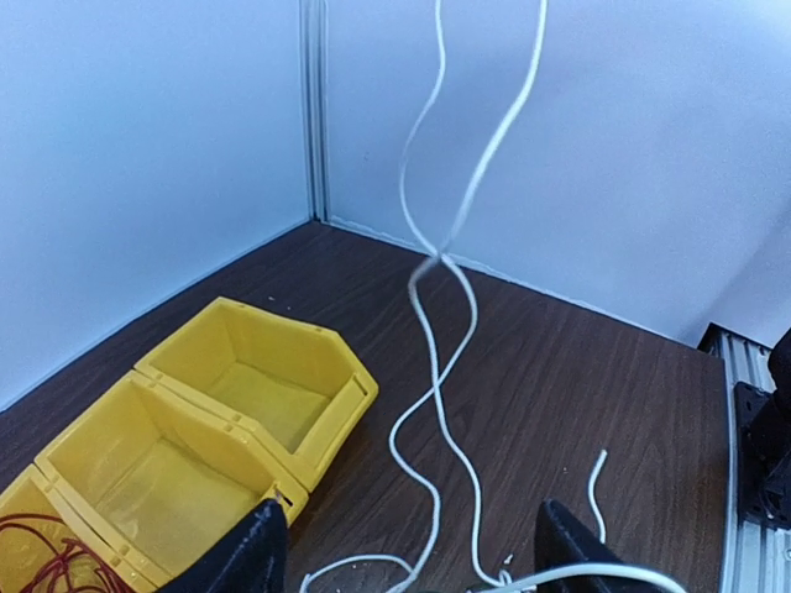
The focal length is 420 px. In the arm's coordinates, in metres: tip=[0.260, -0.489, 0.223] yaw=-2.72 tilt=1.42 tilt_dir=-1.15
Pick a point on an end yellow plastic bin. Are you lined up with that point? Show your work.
End yellow plastic bin: at (276, 376)
Spot straight below the gripper: below the image
Error right in the image ≈ -0.134 m
Error up in the image ≈ 0.252 m
Image right, in the arm's axes = (cos(yaw), sin(yaw)) = (cos(-2.72), sin(-2.72)) = (-0.912, -0.409)
Image up, in the arm's axes = (-sin(yaw), cos(yaw)) = (0.409, -0.912)
Move = error right × image right + error up × image up = -0.134 × (-0.912, -0.409) + 0.252 × (0.409, -0.912) = (0.225, -0.175) m
Target = tip + move = (0.260, -0.489) + (0.225, -0.175) = (0.485, -0.664) m
Distance to move = √(0.225² + (-0.175)²) = 0.285 m
Lined up (within 0.02 m)? 0.285 ≥ 0.02, so no
